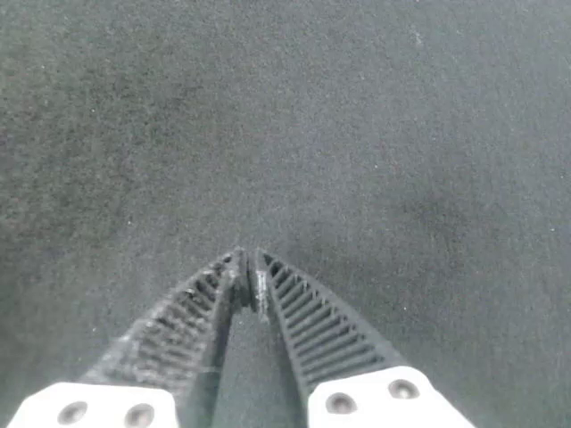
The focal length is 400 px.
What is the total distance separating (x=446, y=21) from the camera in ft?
0.804

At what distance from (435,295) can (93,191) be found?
6.27 inches

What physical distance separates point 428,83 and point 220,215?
141mm

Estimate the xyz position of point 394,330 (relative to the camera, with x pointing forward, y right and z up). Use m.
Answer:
(0.179, 0.046, -0.052)

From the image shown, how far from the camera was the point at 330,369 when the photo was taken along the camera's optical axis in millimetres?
85

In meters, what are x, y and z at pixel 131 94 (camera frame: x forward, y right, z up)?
(0.187, -0.074, 0.056)

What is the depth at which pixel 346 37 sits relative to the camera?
0.225 metres

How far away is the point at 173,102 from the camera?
190mm

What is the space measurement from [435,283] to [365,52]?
131mm

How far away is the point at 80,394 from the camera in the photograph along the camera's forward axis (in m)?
0.074

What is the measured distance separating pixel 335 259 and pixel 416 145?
79mm

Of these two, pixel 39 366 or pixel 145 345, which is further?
pixel 39 366

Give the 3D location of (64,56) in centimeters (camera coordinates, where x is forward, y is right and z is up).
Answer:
(18.5, -10.5, 7.3)

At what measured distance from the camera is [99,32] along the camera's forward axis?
0.193m

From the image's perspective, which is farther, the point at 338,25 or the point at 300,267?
the point at 338,25

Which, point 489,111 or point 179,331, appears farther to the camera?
point 489,111

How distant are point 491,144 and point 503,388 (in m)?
0.125

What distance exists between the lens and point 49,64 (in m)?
0.183

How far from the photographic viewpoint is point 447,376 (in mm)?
178

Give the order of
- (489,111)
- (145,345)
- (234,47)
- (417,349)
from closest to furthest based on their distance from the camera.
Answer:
(145,345) < (417,349) < (234,47) < (489,111)

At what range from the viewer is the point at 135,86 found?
18.8cm

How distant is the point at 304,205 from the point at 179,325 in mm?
103

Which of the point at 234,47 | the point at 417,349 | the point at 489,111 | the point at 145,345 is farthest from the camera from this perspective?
the point at 489,111
